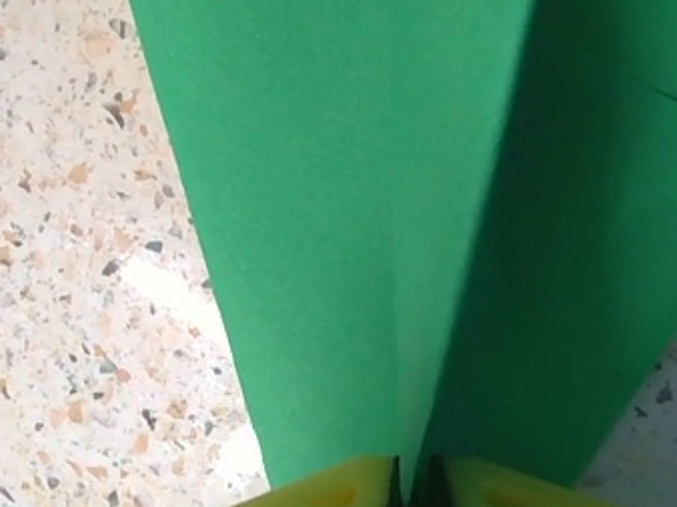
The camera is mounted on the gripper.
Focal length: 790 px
(1) I want to know how far the paper at (325, 157) is from point (453, 279). I need it in centimetres. Number only.
Solution: 2.3
(2) Could you check which is nearer to the camera, point (147, 55) or point (481, 109)?
Solution: point (481, 109)
(3) How far does the camera sit from the paper at (325, 157) in centimetres? Number only.
Solution: 10.1
(4) How distant is point (175, 237) from point (481, 109) in centimetres? Number only.
Solution: 4.8
(5) please estimate depth for point (453, 279)
I need it in centimetres. Number only.
Solution: 9.4
(6) At what distance from the camera does point (599, 235) appear in centimetres? Number only.
Solution: 8.8
(7) Let me know the depth of point (175, 237). I need it in centimetres. Number only.
Solution: 11.2
(8) Tell me the distance from the viewpoint to point (423, 225). I need it in centimetres. Number only.
Solution: 9.6
